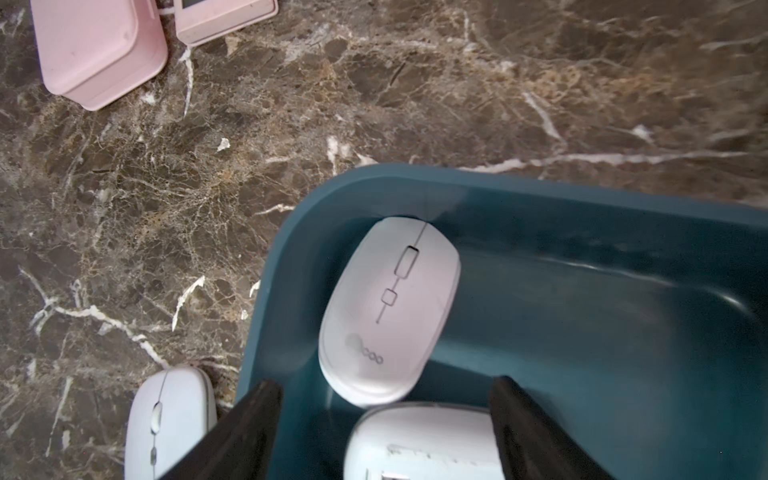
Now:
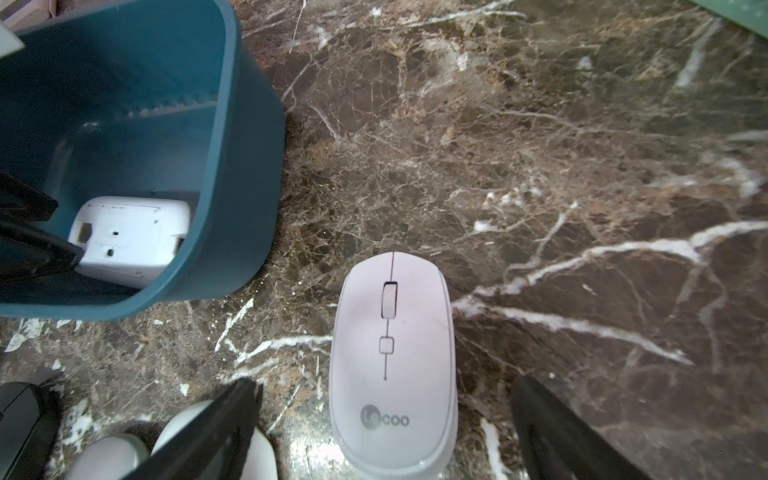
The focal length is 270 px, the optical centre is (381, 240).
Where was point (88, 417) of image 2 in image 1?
out of view
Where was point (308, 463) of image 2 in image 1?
out of view
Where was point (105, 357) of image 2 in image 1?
out of view
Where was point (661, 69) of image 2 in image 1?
out of view
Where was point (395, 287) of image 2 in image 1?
moved
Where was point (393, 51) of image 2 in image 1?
out of view
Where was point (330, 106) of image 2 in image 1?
out of view
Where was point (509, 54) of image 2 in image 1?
out of view
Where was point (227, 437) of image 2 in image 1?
on the gripper
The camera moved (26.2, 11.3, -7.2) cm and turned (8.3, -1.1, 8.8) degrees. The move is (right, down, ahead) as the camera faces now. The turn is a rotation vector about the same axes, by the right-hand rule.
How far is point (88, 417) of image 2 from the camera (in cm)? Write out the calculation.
In image 1: out of view, so can't triangulate
Estimated depth: about 18.2 cm
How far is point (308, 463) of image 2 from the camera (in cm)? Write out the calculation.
In image 1: out of view, so can't triangulate
Estimated depth: about 14.4 cm
